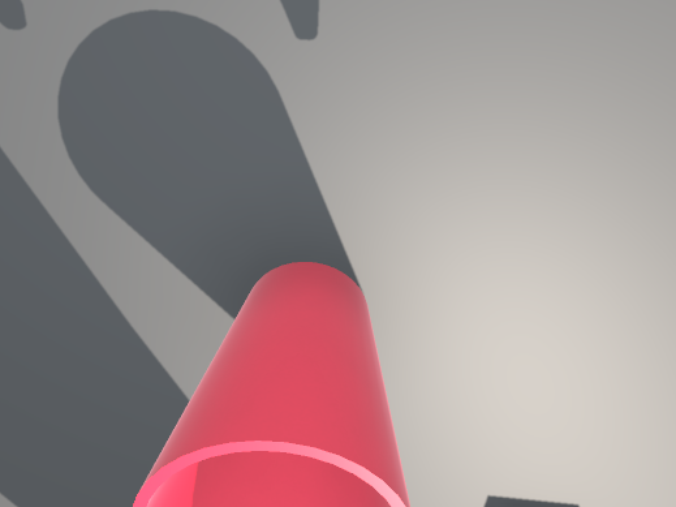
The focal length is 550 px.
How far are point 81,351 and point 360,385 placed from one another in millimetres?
139

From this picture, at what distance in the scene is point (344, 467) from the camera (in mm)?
121

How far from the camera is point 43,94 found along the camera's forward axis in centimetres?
18.0

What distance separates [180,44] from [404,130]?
76 mm

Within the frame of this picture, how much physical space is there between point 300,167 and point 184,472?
0.10 metres

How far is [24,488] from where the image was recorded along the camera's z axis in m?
0.27

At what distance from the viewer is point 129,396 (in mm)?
242

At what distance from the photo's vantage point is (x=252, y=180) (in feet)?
0.63

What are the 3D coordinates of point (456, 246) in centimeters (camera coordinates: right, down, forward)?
(4.3, -0.2, 20.1)

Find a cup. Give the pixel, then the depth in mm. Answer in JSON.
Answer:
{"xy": [292, 403], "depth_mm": 130}

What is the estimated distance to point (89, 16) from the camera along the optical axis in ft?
0.55

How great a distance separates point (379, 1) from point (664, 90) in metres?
0.09

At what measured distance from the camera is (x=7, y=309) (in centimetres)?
22.2

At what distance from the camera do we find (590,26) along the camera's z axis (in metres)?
0.16

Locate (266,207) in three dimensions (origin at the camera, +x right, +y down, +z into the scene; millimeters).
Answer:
(-25, -16, 197)

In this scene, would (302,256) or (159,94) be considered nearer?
(159,94)
